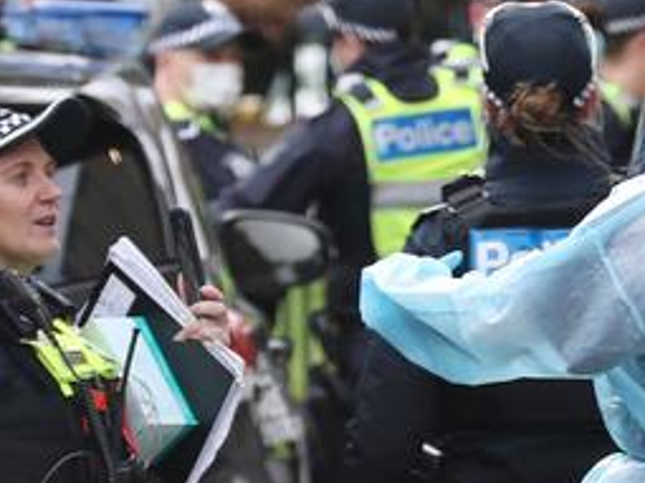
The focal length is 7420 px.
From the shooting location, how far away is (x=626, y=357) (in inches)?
428

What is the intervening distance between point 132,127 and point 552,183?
3863 mm

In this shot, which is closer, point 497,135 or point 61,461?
point 61,461

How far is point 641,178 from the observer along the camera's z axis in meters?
11.0

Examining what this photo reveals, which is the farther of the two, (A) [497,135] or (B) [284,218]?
(B) [284,218]

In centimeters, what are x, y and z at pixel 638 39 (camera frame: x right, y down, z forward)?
(98, -63, 2298)

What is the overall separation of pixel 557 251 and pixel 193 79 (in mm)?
13729

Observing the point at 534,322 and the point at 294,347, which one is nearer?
the point at 534,322

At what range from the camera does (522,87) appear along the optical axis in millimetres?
13034

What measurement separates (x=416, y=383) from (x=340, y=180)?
7198 mm

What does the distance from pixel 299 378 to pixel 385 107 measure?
2.27 m

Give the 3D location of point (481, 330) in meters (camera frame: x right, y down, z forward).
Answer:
(0.24, 0.13, 10.95)

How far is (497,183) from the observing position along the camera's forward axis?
1310 centimetres

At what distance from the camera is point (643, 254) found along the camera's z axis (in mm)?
10828

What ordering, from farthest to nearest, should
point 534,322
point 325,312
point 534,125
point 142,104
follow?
point 325,312 → point 142,104 → point 534,125 → point 534,322

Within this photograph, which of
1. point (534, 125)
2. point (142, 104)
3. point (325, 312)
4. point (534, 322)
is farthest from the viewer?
point (325, 312)

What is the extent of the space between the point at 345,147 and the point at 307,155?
0.36 feet

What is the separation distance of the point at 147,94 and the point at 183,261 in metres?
1.79

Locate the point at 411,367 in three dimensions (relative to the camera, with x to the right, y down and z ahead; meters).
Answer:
(0.16, 0.22, 13.09)

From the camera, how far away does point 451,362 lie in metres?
11.2

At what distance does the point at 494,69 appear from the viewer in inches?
517

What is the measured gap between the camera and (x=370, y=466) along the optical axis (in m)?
13.3

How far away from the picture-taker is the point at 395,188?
20284mm
